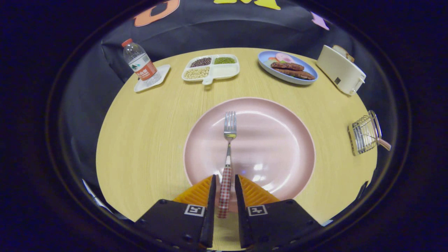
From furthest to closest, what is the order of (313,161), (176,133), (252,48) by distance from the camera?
(252,48)
(176,133)
(313,161)

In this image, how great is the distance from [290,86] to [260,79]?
0.09 meters

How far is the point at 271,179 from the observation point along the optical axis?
5.88 inches

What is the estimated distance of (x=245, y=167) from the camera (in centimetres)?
16.3

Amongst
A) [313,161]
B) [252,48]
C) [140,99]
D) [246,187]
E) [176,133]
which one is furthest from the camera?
[252,48]

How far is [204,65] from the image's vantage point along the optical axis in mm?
286

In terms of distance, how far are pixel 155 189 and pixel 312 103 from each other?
424 millimetres

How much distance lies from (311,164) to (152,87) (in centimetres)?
47.1

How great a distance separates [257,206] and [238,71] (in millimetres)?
311

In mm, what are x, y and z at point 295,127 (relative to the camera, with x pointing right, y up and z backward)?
(122, 1, -176)

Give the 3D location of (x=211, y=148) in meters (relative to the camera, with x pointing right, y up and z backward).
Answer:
(-0.026, -0.037, -0.179)

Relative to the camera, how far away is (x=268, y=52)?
30.3 cm

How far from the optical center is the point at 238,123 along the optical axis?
0.20 metres

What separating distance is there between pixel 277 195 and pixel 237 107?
18.7 cm

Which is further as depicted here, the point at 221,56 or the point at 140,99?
the point at 221,56

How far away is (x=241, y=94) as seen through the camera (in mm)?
246

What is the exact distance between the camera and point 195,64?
0.30 metres

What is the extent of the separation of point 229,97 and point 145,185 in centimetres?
28.5

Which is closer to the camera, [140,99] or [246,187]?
[246,187]

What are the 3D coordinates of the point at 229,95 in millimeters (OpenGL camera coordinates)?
(6, 83, -244)

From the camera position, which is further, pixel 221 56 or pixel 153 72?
pixel 221 56

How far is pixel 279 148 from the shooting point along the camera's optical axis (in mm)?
173

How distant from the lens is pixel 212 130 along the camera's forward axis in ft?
0.63
